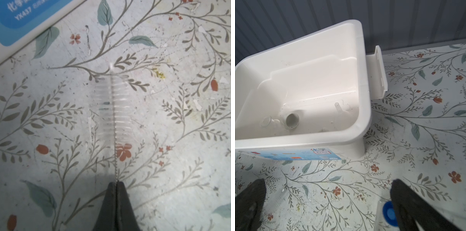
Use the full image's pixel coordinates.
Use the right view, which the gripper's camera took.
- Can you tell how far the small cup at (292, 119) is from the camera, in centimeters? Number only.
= 35.4
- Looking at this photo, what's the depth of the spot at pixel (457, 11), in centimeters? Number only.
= 37.1
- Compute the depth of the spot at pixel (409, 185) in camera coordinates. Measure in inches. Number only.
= 10.2
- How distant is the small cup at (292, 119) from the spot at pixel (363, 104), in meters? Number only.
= 0.274
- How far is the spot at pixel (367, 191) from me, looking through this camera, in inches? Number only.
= 10.4
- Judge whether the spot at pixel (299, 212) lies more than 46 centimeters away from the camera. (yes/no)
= No.
